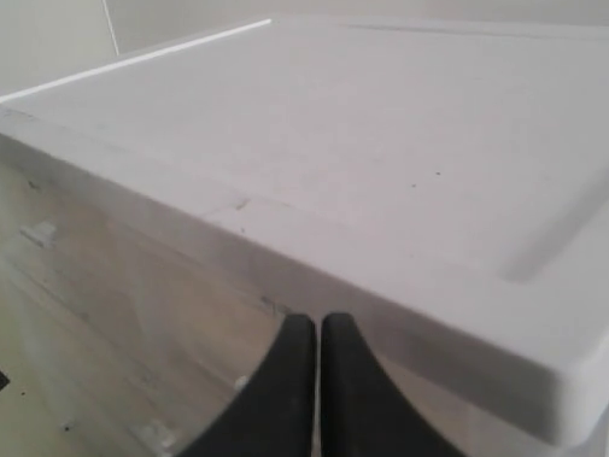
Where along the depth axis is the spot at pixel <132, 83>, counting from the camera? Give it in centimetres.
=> About 31.5 cm.
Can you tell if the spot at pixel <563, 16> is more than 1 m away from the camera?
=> No.
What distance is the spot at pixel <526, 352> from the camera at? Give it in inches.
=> It's 4.0 in away.
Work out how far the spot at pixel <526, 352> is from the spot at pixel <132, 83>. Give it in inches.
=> I'd say 10.5 in.
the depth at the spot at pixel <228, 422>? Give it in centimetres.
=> 7.9 cm from the camera.
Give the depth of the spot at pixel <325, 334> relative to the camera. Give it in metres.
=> 0.106 m.
